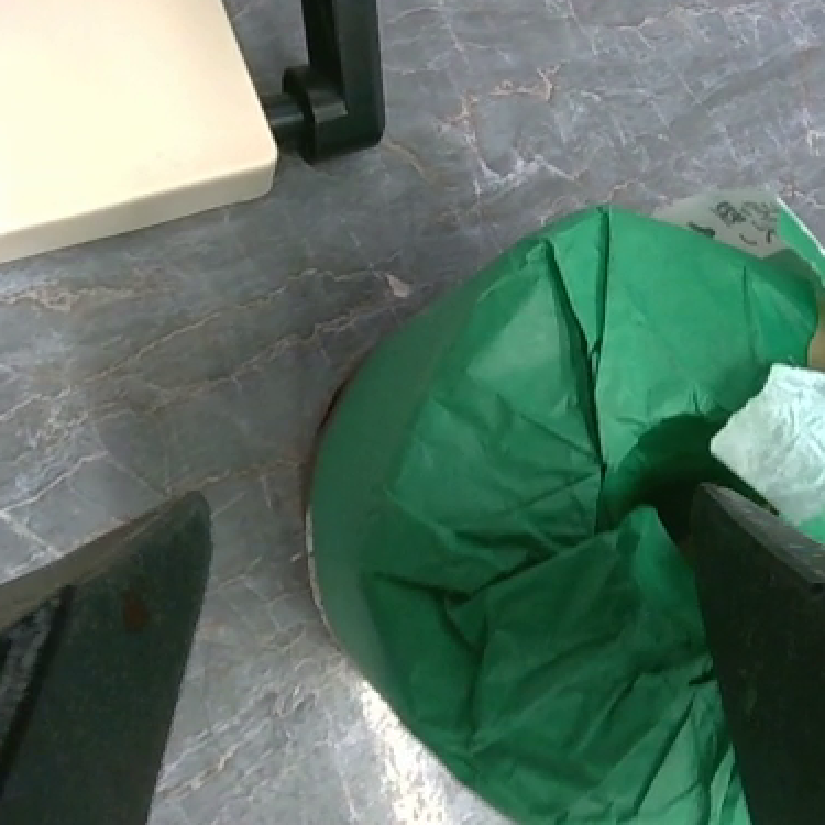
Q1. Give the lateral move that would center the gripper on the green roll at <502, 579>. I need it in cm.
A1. right 0.9

